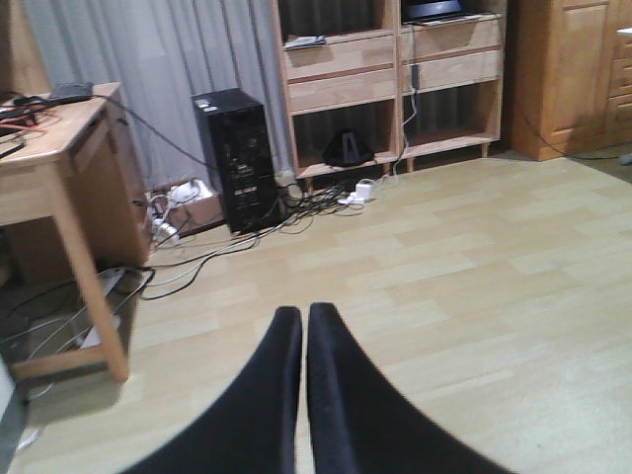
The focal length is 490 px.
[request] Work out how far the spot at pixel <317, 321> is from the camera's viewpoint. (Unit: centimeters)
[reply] Its depth is about 10.6 centimeters.
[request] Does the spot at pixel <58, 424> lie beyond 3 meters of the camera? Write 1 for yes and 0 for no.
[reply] 0
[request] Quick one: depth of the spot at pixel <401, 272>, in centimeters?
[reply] About 184.9 centimeters from the camera.
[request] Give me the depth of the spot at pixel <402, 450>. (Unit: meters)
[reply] It's roughly 0.062 meters from the lens.
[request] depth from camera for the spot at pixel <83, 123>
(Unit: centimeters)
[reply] About 149.0 centimeters.
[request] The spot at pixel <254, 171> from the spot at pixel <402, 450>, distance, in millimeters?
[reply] Just about 2169 millimeters.
